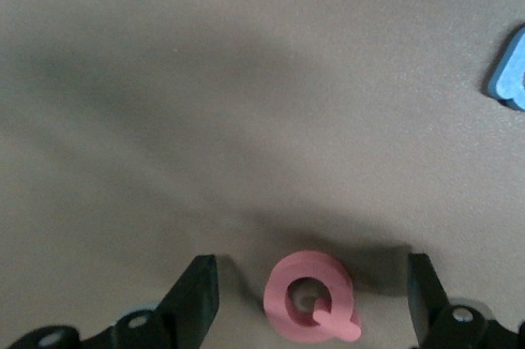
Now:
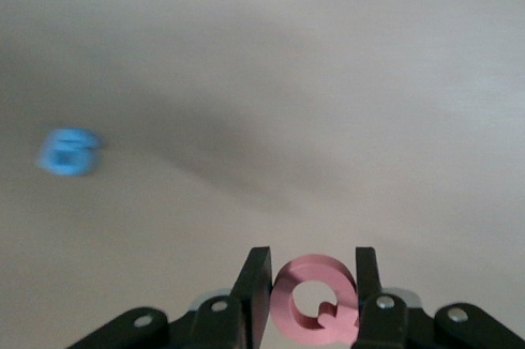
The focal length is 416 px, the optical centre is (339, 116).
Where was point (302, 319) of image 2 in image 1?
moved
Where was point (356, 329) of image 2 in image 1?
on the gripper
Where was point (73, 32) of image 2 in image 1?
out of view
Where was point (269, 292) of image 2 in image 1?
on the gripper
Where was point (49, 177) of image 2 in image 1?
[483, 122]
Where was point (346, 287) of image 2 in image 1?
moved
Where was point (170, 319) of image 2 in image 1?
on the gripper
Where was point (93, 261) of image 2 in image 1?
out of view
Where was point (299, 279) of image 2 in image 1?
moved
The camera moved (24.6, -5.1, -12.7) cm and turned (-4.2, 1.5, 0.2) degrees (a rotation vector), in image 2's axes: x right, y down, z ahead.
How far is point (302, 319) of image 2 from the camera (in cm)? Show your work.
In image 1: it moved, so can't triangulate
Estimated depth ~ 15.5 cm
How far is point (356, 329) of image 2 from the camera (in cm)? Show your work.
In image 1: it moves with the camera, so can't triangulate
Estimated depth ~ 15.0 cm
